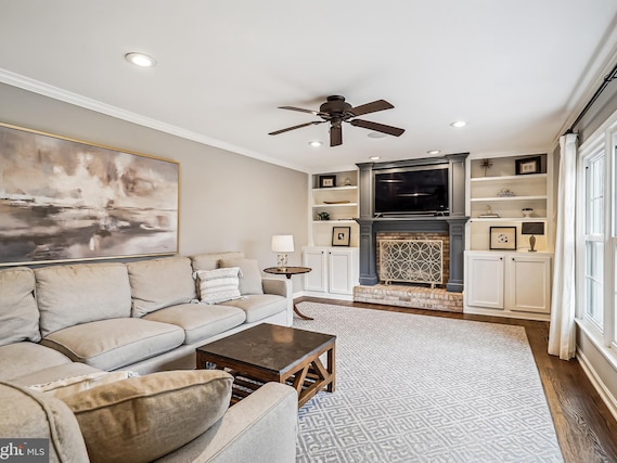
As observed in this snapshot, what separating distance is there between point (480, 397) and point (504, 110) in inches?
101

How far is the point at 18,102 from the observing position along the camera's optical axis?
2.69 m

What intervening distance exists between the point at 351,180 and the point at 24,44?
4.88 meters

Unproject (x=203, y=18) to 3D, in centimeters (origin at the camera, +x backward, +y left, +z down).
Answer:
(-188, 58, -117)

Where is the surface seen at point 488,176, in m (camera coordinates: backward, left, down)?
(-5.16, -2.80, -0.86)

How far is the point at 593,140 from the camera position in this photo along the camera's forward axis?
8.67 feet

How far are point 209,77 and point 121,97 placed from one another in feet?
3.13

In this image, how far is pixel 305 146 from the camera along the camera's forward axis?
4.65 metres

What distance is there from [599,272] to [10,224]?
4.81 metres

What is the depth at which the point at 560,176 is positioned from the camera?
3295mm

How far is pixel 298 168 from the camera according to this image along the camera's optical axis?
6.07 m

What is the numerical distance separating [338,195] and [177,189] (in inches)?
133

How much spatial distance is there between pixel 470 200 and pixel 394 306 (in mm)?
2026

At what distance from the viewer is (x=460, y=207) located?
5095 millimetres

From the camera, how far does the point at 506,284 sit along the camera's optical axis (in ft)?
15.2

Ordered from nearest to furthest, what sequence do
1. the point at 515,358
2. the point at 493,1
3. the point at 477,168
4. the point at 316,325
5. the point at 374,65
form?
1. the point at 493,1
2. the point at 374,65
3. the point at 515,358
4. the point at 316,325
5. the point at 477,168

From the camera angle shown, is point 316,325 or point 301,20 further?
point 316,325

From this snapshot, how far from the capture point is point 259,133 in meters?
4.03

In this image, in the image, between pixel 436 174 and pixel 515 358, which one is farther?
pixel 436 174

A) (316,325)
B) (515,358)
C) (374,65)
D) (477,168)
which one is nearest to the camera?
(374,65)

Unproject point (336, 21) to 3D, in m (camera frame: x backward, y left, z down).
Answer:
(-1.87, -0.16, -1.17)

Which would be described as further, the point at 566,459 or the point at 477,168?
the point at 477,168

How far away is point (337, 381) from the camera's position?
2.76m
